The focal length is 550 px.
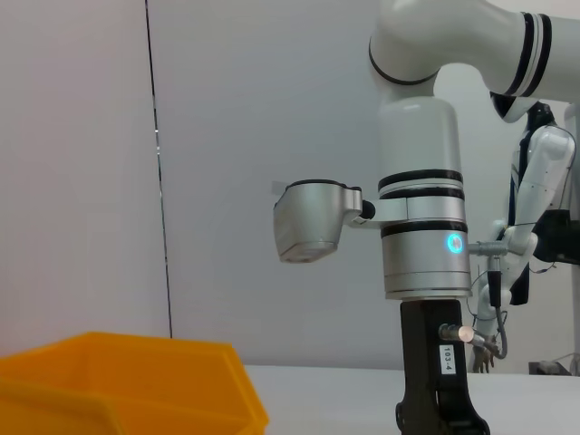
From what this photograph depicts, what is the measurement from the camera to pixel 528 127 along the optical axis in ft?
6.23

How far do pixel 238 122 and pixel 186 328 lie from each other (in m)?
0.33

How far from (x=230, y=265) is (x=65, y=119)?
0.31 m

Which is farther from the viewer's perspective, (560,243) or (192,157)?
(560,243)

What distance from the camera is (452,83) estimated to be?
7.277ft

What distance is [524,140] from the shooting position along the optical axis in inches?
73.10

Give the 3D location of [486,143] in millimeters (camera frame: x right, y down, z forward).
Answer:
(794, -302, 2191)

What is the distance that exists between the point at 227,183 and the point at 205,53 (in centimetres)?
20.2

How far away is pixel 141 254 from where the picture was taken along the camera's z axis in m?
0.81

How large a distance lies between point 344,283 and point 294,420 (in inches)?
9.29

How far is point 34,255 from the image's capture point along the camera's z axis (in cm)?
61.0

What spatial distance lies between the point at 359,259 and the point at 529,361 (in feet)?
5.82

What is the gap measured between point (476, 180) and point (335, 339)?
160.6cm

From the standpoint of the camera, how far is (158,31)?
34.21 inches

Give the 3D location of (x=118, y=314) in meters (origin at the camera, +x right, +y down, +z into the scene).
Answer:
(-0.224, 0.128, 0.747)

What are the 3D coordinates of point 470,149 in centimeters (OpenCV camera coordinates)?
(74.0, -27.9, 220.7)

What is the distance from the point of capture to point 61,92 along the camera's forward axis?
0.67m

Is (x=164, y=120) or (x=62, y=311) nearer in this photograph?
(x=62, y=311)

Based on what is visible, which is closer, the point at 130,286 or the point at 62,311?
the point at 62,311

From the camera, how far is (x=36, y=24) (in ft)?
2.10

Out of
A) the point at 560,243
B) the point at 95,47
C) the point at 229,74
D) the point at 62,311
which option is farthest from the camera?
the point at 560,243

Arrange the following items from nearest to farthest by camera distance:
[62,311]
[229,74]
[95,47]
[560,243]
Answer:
[62,311], [95,47], [229,74], [560,243]

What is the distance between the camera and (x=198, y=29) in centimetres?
84.9
